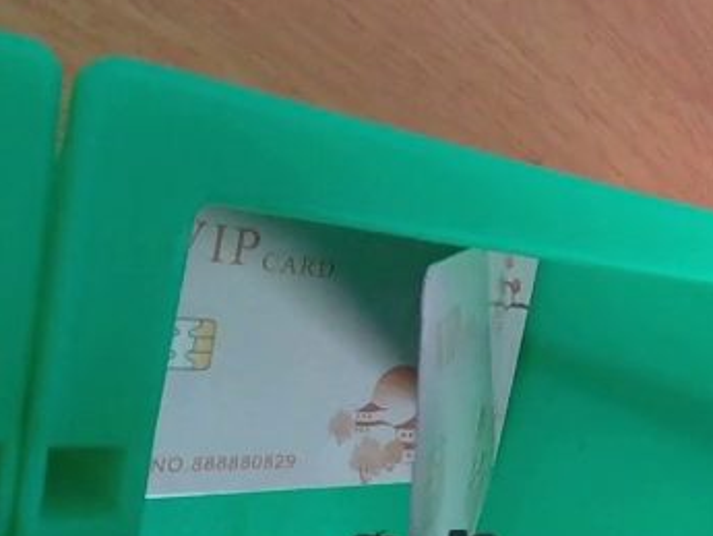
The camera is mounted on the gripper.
**Question:** Camera-to-pixel (587, 278) range?
**Answer:** 0.161 m

**Question:** Can you tell how far pixel (360, 176) is from the camera?
**Answer:** 0.077 m

**Question:** Camera-to-pixel (542, 456) range?
**Answer:** 0.167 m

**Question:** What distance is there between pixel (575, 421) and pixel (542, 456)?
**Answer:** 0.012 m

**Question:** Looking at this photo, is pixel (226, 514) or pixel (75, 25) farther from where the picture was taken?
**Answer:** Pixel (226, 514)

**Question:** Tell me the distance between the camera and pixel (364, 497).
**Answer:** 0.181 m

**Question:** Where along the depth axis is pixel (575, 421), counting from the camera?
**Answer:** 0.161 m

